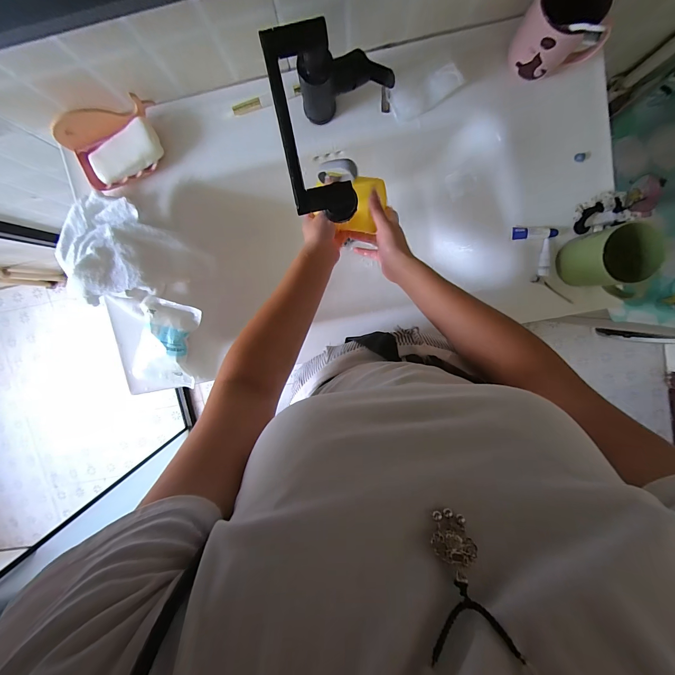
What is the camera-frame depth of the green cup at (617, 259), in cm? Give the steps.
Opposite edges: (556, 273), (666, 245)
Actual size across the view ~ 17.3 cm
Apparent size = sqrt((666 - 556)**2 + (273 - 245)**2) = 114 px
Focal length ~ 310 px
Depth = focal length * actual size / apparent size = 310 * 17.3 / 114 = 47.0 cm
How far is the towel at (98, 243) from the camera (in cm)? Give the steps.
Opposite edges: (94, 193), (94, 305)
Actual size across the view ~ 18.5 cm
Apparent size = 305 - 193 = 112 px
Depth = focal length * actual size / apparent size = 310 * 18.5 / 112 = 51.2 cm
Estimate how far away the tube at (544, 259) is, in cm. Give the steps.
Opposite edges: (546, 237), (543, 276)
Actual size across the view ~ 6.6 cm
Apparent size = sqrt((546 - 543)**2 + (276 - 237)**2) = 39 px
Depth = focal length * actual size / apparent size = 310 * 6.6 / 39 = 52.5 cm
